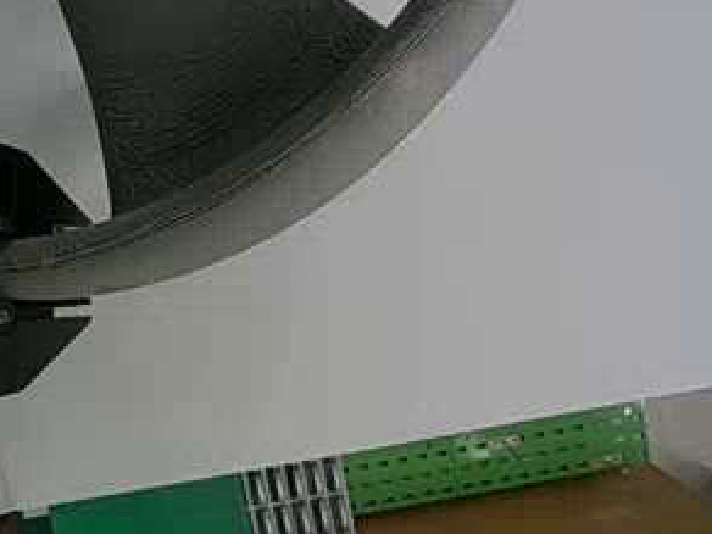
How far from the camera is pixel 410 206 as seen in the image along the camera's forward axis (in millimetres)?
380

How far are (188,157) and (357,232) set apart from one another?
0.848 feet

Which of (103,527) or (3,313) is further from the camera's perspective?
(103,527)

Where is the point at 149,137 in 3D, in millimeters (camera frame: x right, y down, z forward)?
(-51, -32, 126)

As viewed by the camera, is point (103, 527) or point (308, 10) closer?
point (308, 10)

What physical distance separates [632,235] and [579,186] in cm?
5.3

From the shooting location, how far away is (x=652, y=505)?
1.284 metres

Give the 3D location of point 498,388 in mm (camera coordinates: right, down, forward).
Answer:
(104, 90, 400)

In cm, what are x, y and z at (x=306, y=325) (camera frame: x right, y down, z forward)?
(-3.7, 4.3, 38.1)

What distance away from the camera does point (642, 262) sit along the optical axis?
0.400 m

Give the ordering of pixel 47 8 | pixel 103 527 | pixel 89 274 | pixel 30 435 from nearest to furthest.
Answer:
pixel 89 274 → pixel 47 8 → pixel 30 435 → pixel 103 527

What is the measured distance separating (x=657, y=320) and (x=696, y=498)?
3.841 ft

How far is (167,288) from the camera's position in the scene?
0.370 meters

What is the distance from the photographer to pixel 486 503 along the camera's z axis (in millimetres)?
1352

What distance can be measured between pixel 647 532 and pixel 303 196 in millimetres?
1407

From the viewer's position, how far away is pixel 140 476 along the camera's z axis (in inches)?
15.00

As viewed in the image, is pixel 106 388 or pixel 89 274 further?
pixel 106 388

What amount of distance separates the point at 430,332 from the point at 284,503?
3.059ft

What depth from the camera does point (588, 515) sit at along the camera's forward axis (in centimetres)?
127.3

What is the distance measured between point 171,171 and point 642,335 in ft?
1.265

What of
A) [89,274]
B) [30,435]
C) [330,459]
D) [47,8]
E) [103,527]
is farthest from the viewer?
[330,459]

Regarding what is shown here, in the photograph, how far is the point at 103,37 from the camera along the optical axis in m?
0.128

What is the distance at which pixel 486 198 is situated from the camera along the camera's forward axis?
1.262ft
